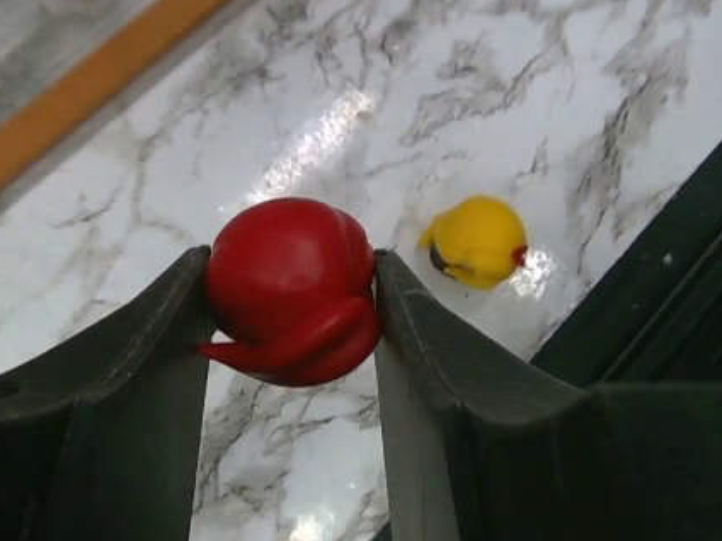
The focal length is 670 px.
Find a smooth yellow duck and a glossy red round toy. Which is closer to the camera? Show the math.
Smooth yellow duck: pixel (475, 242), depth ≈ 26.8 cm
Glossy red round toy: pixel (293, 261), depth ≈ 12.0 cm
Depths: 12.0 < 26.8
Closer: glossy red round toy
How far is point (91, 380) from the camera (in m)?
0.080
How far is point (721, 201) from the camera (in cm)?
33.9
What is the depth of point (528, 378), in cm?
7.9
